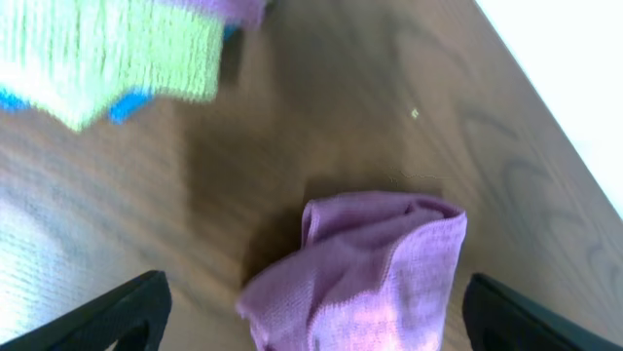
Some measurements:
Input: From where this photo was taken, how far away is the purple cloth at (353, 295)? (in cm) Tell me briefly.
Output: Its depth is about 19.3 cm.
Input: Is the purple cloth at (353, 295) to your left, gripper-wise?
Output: No.
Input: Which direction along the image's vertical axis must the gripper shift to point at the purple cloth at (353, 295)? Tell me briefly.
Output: Down in the wrist-cam view.
